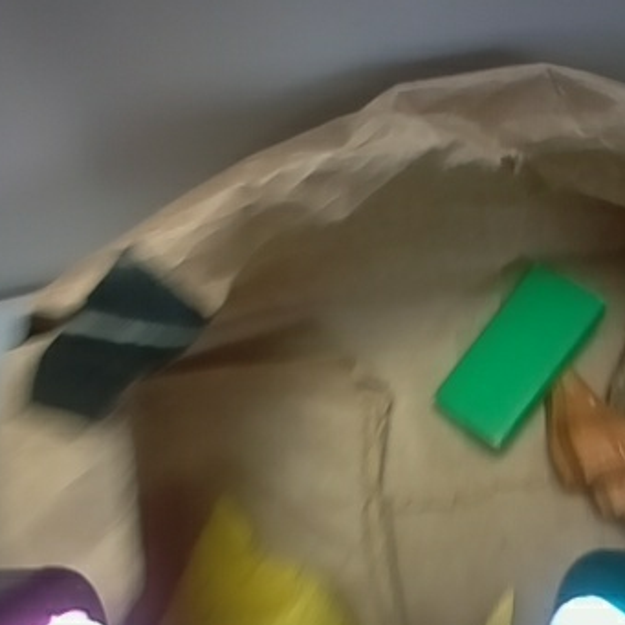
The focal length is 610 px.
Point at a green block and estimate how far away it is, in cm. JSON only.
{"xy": [548, 316], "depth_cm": 20.3}
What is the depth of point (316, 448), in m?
0.22
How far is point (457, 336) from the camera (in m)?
0.22
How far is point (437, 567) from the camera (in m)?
0.21
